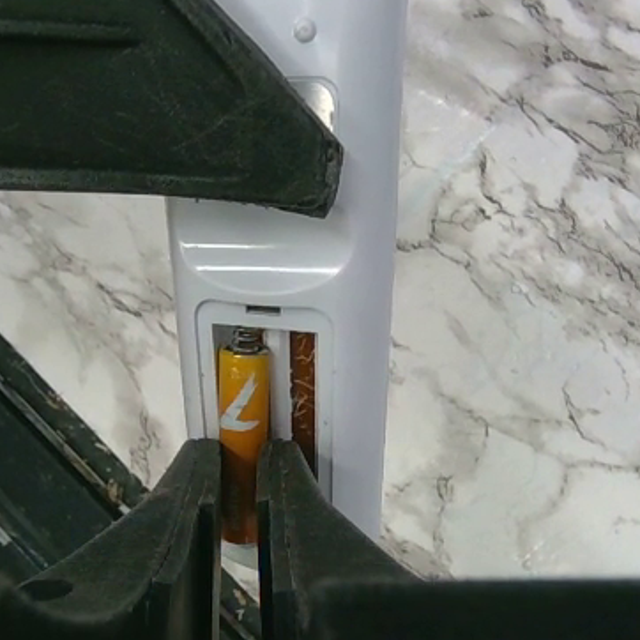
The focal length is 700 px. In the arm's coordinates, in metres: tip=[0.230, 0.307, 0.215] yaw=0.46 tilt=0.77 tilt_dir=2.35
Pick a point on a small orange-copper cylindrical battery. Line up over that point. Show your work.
Small orange-copper cylindrical battery: pixel (243, 359)
Going straight down, the gripper lands at: (245, 454)
Error right in the picture ≈ 0.002 m
Error up in the picture ≈ 0.021 m
Picture right, in the arm's axes = (cos(yaw), sin(yaw)) = (cos(0.46), sin(0.46)) = (0.896, 0.444)
Picture up, in the arm's axes = (-sin(yaw), cos(yaw)) = (-0.444, 0.896)
Move = error right · picture right + error up · picture up = 0.002 · (0.896, 0.444) + 0.021 · (-0.444, 0.896) = (-0.008, 0.020) m
New position = tip + move = (0.230, 0.307) + (-0.008, 0.020) = (0.222, 0.327) m
Length of the move = √((-0.008)² + 0.020²) = 0.022 m
Lined up before the move (within 0.02 m)? 0.022 ≥ 0.02, so no
